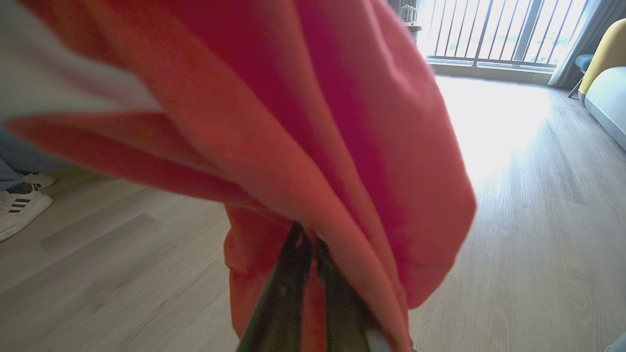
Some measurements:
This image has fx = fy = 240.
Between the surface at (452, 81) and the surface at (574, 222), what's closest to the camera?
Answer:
surface at (574, 222)
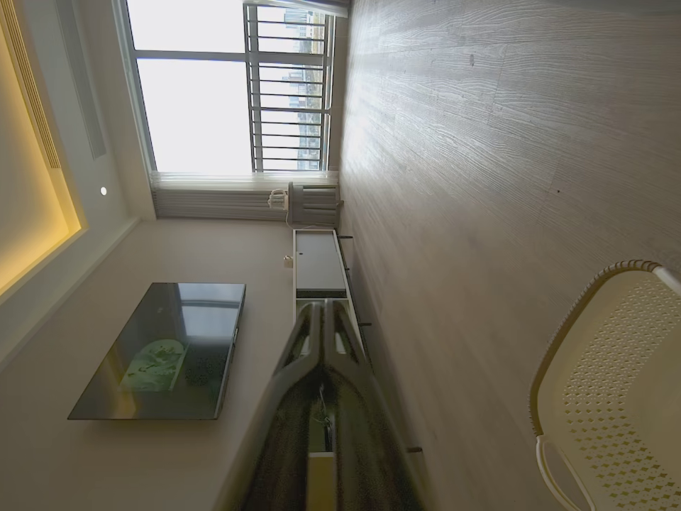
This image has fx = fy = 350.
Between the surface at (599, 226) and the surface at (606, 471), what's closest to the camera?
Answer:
surface at (606, 471)
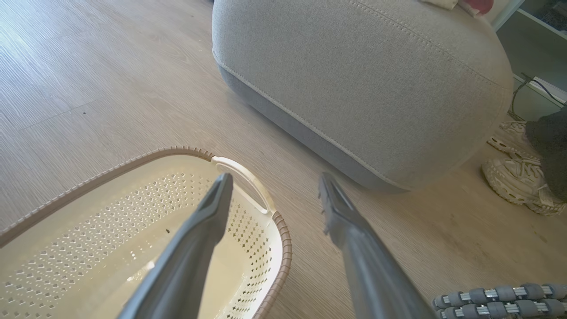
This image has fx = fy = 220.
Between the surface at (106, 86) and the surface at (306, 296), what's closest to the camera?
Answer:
surface at (306, 296)
